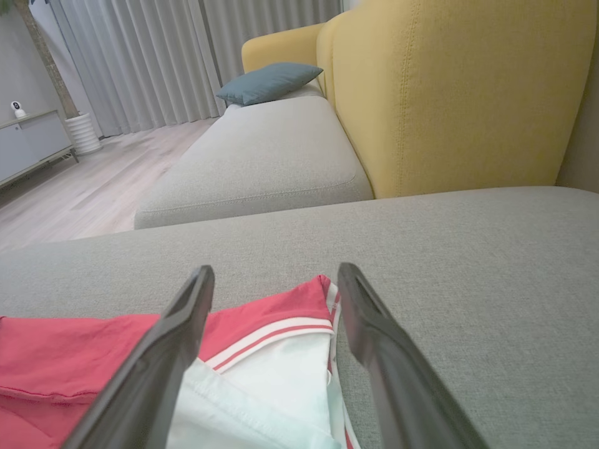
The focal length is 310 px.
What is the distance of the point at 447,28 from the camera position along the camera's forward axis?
18.65 inches

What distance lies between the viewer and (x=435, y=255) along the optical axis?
33.7 cm

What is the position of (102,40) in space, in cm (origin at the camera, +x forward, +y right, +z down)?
(332.6, -219.9, -205.8)

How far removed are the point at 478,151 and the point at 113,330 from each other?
59.7 centimetres

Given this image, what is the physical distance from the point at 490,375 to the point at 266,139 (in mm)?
815

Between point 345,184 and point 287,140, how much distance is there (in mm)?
288

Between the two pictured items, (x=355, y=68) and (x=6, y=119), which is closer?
(x=355, y=68)

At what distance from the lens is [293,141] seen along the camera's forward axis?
876 mm

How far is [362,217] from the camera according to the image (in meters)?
0.433

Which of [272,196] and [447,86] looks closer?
[447,86]

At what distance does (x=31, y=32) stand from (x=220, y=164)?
3.359 meters

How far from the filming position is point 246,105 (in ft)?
5.348

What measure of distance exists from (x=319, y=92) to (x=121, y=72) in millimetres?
2941

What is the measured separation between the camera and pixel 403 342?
7.5cm

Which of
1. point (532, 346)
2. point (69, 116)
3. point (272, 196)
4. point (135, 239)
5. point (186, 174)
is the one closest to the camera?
point (532, 346)

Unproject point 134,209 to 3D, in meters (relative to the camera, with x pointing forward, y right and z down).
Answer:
(1.581, -0.886, -0.081)

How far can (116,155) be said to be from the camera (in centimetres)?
280.2

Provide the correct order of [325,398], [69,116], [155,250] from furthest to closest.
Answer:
[69,116], [155,250], [325,398]

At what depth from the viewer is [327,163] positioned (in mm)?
726

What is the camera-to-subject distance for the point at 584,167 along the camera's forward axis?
54.6 cm

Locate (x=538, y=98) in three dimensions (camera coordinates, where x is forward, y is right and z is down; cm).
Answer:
(51.3, 36.9, -19.5)

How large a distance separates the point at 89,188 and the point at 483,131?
2335 mm

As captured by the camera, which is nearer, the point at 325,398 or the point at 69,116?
the point at 325,398
